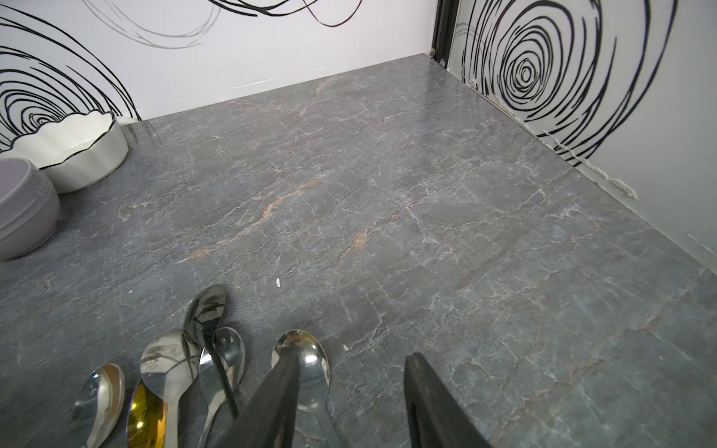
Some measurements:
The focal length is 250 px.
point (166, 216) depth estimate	296 millimetres
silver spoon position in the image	(310, 361)
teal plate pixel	Not visible
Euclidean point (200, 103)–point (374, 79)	339 millimetres
